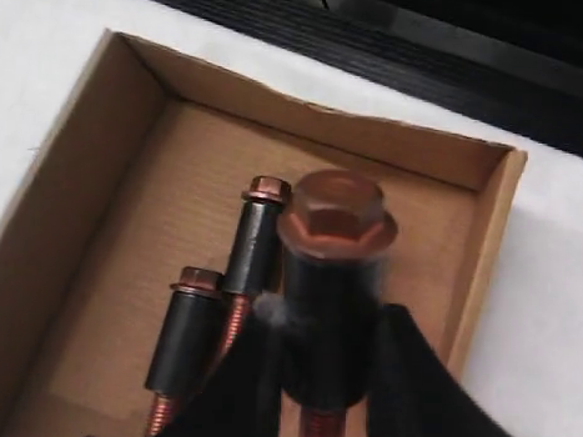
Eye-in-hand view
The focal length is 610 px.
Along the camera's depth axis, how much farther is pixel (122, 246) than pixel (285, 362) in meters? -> In this image, pixel (122, 246) is behind pixel (285, 362) by roughly 0.149 m.
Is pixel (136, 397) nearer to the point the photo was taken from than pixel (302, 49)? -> Yes
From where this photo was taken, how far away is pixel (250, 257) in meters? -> From where the picture was taken, pixel (250, 257) is about 0.244 m away.
